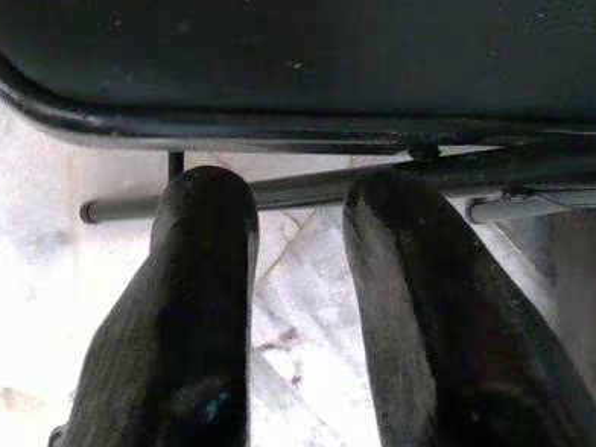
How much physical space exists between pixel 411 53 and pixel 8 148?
49.3 centimetres

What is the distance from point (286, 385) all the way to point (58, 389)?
243 millimetres

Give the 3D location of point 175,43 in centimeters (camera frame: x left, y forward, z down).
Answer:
(5.3, 25.7, -7.8)

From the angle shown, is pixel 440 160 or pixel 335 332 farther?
pixel 335 332

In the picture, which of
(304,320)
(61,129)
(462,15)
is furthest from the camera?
(304,320)

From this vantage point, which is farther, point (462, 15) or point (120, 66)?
point (462, 15)

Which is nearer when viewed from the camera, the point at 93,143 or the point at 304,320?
the point at 93,143

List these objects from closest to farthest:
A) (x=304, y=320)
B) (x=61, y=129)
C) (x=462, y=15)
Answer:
(x=61, y=129) → (x=462, y=15) → (x=304, y=320)

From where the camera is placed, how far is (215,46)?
10.29 inches

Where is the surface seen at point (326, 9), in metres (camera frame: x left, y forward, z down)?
(-0.013, 0.275, -0.097)

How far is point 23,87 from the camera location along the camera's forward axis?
244mm

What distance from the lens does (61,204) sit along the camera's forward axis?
2.066 feet

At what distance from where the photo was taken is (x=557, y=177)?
0.897 ft

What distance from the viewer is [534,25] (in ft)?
1.00

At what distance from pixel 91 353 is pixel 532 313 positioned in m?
0.05

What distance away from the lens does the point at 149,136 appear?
254 mm

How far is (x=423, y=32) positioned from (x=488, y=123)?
53mm

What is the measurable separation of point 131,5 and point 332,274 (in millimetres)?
473

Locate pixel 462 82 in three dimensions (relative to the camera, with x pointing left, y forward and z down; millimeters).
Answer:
(-77, 292, -67)

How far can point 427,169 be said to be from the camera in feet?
0.95

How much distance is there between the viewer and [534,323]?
6.7cm

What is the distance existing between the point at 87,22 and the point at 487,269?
0.23 m

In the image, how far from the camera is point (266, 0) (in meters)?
0.27
